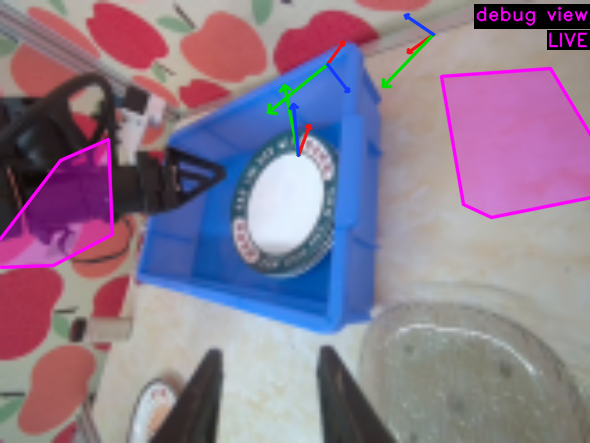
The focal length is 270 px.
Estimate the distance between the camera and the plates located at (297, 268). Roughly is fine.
about 31 cm

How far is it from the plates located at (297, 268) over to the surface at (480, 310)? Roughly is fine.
about 16 cm

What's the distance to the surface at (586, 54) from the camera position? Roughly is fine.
about 23 cm

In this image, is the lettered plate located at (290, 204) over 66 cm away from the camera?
nope

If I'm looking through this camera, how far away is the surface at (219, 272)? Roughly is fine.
about 44 cm

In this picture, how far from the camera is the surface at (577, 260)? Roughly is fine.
about 21 cm

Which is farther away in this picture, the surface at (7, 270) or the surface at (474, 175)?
the surface at (7, 270)

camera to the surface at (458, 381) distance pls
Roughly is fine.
about 23 cm

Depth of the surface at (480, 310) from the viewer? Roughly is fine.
about 23 cm

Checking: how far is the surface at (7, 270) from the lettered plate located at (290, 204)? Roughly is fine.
about 63 cm

